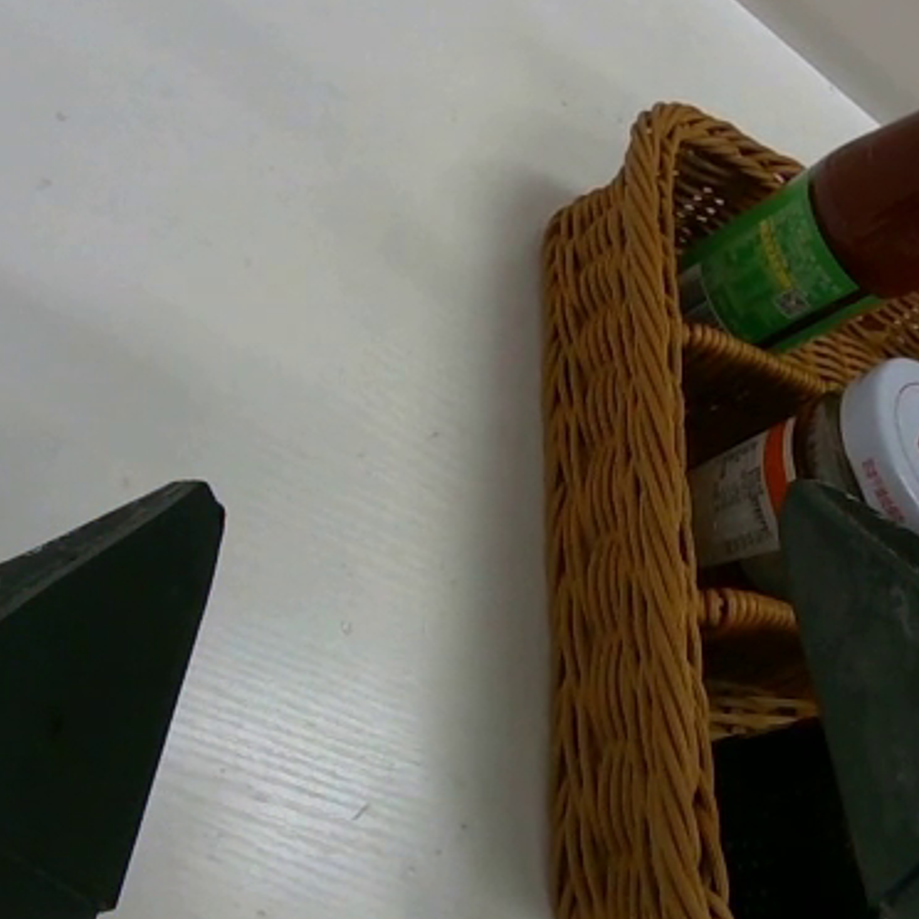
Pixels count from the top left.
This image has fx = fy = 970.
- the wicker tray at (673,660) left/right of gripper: Right
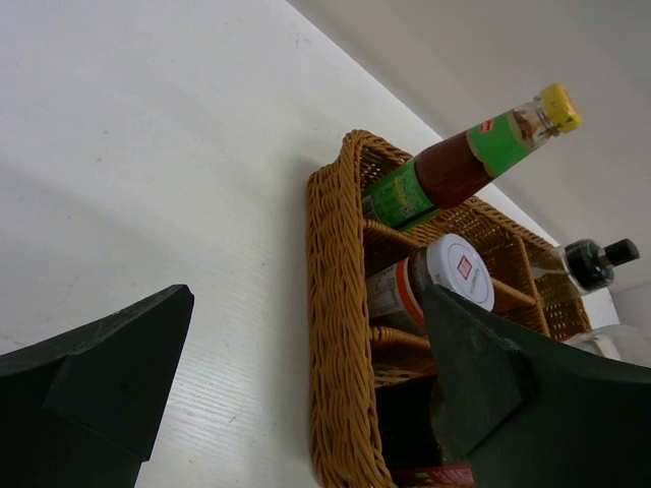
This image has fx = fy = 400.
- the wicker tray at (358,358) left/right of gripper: Right
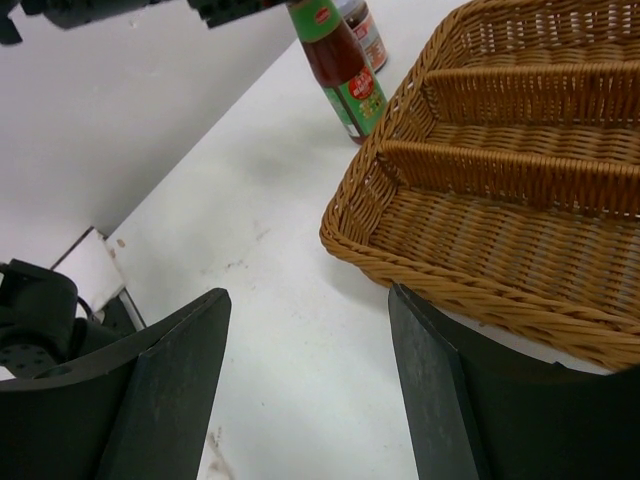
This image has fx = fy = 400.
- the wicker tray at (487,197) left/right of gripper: Right
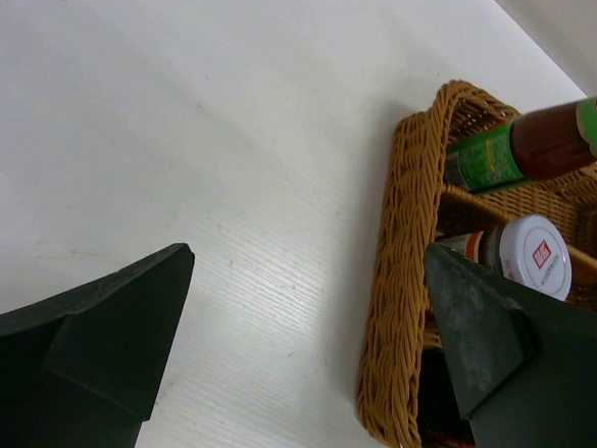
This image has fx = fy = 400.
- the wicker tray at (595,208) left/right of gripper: Right
